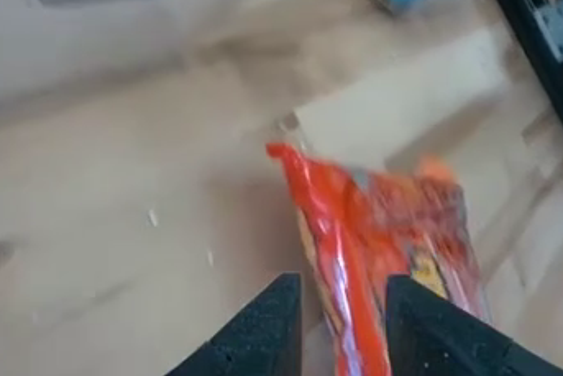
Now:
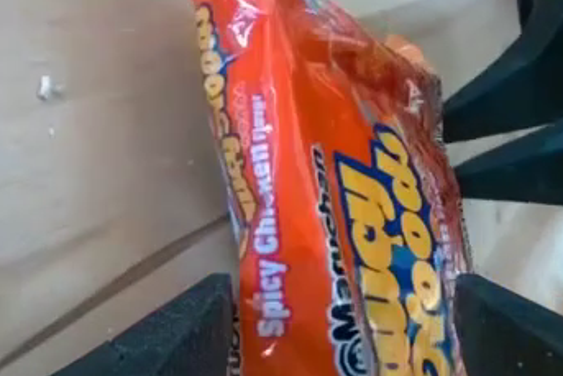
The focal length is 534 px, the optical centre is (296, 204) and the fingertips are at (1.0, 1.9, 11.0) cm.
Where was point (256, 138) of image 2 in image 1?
[338, 287]
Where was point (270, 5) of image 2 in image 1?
[337, 204]
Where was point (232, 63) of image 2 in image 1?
[319, 241]
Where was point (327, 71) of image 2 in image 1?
[375, 230]
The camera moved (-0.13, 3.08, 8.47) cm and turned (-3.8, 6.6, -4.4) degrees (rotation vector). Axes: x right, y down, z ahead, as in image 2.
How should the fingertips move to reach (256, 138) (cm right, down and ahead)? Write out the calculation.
In image 1: (338, 287)
Lens distortion: small
With the camera's turn undone = (338, 287) rotated by (3.8, -6.6, 4.4) degrees = (271, 252)
Shift in y = 252 - 138 = 114 px
Pixels from centre = 252 - 204 = 48 px
Depth = (focal length · move down - pixels from centre · move ahead) / shift = (534 · 3.08 - 48 · 8.47) / 114 = (1644.72 - 406.56) / 114 = 1238.16 / 114 = 10.9 cm
Right of the camera = (x - centre x) · depth / focal length = (256 - 296) · 10.9 / 534 = -0.8 cm
Down from the camera = (y - centre y) · depth / focal length = (138 - 204) · 10.9 / 534 = -1.3 cm
Offset = (right, down, depth) - fingertips = (-0.8, -1.3, 10.9) - (1.0, 1.9, 11.0) = (-1.8, -3.2, -0.1) cm
Would closing now pinch that exact spot? no
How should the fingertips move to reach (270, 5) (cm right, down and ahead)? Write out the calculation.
In image 1: (337, 204)
Lens distortion: small
With the camera's turn undone = (337, 204) rotated by (3.8, -6.6, 4.4) degrees = (277, 169)
Shift in y = 169 - 5 = 164 px
Pixels from centre = 169 - 204 = -35 px
Depth = (focal length · move down - pixels from centre · move ahead) / shift = (534 · 3.08 - (-35) · 8.47) / 164 = (1644.72 - (-296.45)) / 164 = 1941.17 / 164 = 11.8 cm
Right of the camera = (x - centre x) · depth / focal length = (270 - 296) · 11.8 / 534 = -0.6 cm
Down from the camera = (y - centre y) · depth / focal length = (5 - 204) · 11.8 / 534 = -4.4 cm
Offset = (right, down, depth) - fingertips = (-0.6, -4.4, 11.8) - (1.0, 1.9, 11.0) = (-1.6, -6.3, 0.8) cm
Would closing now pinch that exact spot? no
